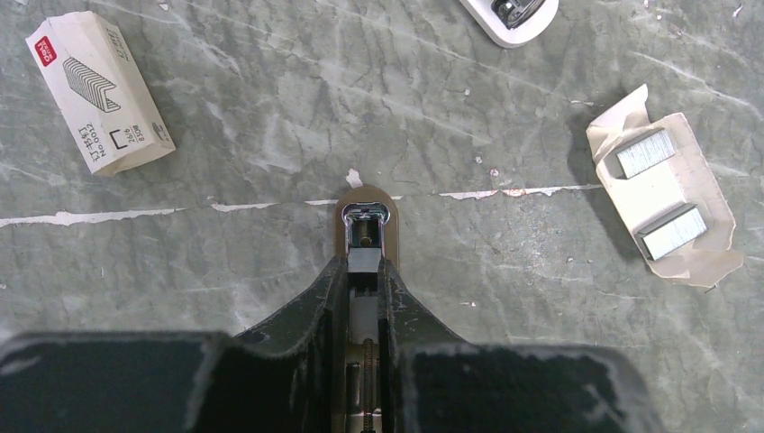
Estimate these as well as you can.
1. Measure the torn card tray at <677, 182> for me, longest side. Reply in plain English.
About 3.2 inches.
